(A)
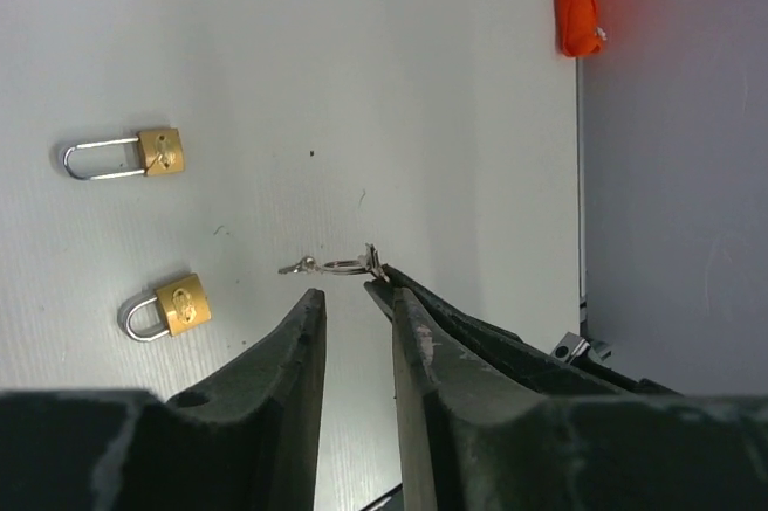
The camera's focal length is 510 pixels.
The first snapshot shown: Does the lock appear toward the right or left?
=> left
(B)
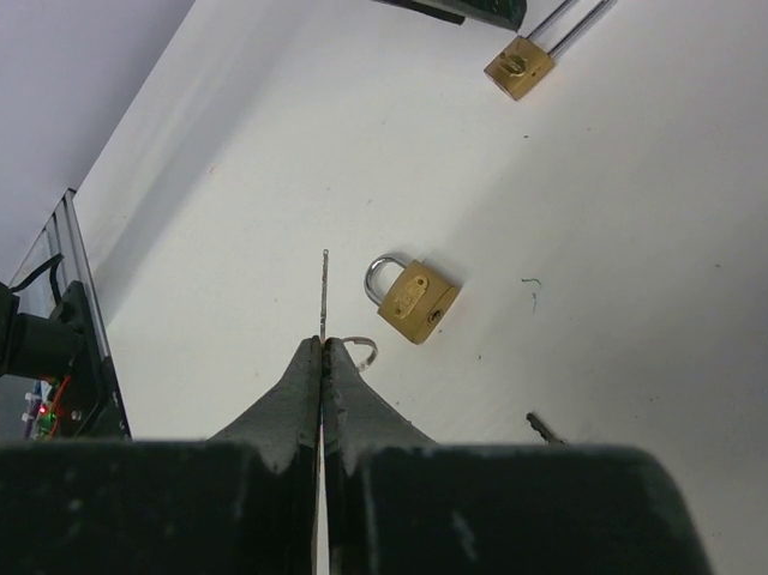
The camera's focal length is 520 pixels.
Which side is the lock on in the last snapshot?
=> right
